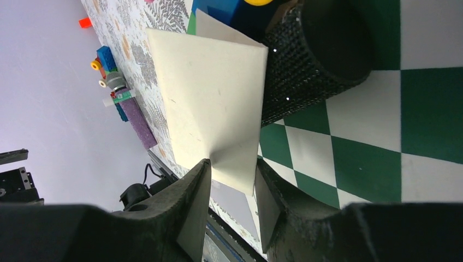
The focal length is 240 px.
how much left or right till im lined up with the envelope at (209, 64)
About 0.010 meters left, I think.
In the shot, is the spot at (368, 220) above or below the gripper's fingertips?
In the shot, the spot at (368, 220) is below the gripper's fingertips.
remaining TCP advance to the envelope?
Roughly 0.011 meters.
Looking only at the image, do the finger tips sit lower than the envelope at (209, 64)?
Yes.
